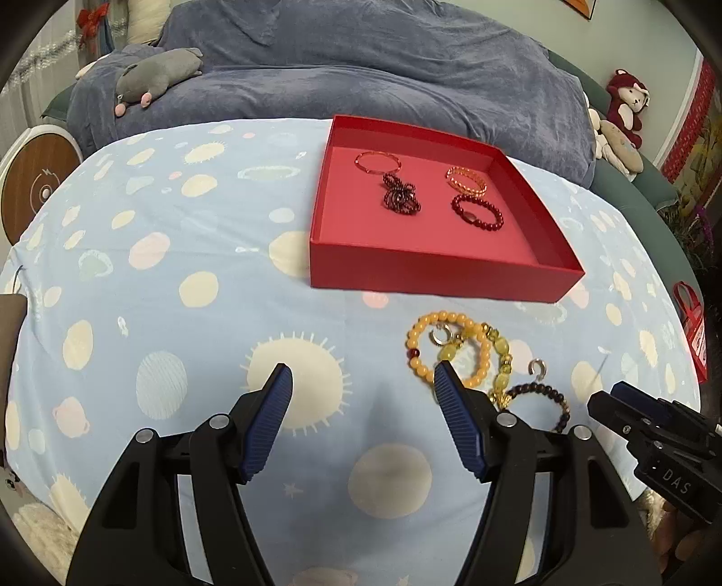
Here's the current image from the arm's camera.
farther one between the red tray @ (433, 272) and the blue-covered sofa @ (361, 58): The blue-covered sofa
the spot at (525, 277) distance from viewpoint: 19.9 cm
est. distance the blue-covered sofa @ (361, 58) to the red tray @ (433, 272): 116.9 cm
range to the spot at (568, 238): 31.6 cm
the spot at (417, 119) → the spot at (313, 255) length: 79.8 cm
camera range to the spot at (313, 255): 17.6 cm
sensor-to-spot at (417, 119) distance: 74.1 cm
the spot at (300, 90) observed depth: 68.0 cm
